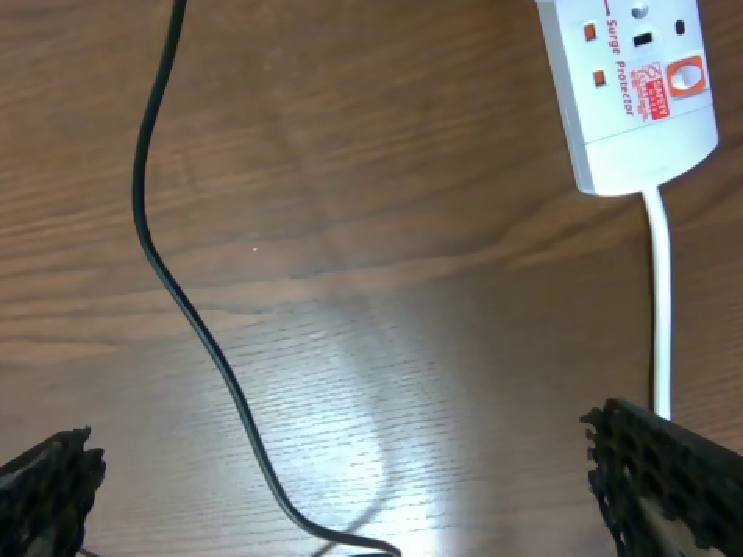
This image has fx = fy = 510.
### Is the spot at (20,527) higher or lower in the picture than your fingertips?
lower

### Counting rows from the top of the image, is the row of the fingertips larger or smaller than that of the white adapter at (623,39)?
larger

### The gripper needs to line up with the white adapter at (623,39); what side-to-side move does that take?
14.4 centimetres right

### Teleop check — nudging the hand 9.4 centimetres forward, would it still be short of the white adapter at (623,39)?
yes

